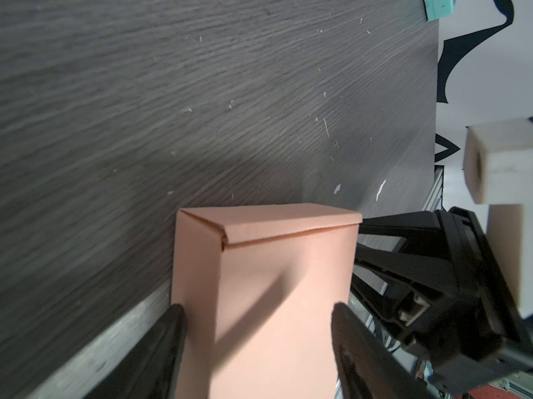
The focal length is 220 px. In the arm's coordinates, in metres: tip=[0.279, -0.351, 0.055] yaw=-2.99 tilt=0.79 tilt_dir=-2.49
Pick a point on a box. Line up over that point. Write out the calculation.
Box: at (274, 276)
Where the gripper would land: (254, 319)
Gap right in the image ~ 0.009 m
Gap up in the image ~ 0.016 m
Image right, in the arm's axes = (cos(yaw), sin(yaw)) = (cos(-2.99), sin(-2.99)) = (-0.989, -0.151)
Image up, in the arm's axes = (-sin(yaw), cos(yaw)) = (0.151, -0.989)
Move = gap right * image right + gap up * image up = 0.009 * (-0.989, -0.151) + 0.016 * (0.151, -0.989) = (-0.006, -0.017) m
Goal = tip + move = (0.279, -0.351) + (-0.006, -0.017) = (0.273, -0.368) m
Length of the move = sqrt((-0.006)**2 + (-0.017)**2) = 0.018 m
Already lined up (within 0.02 m)? 0.018 < 0.02, so yes
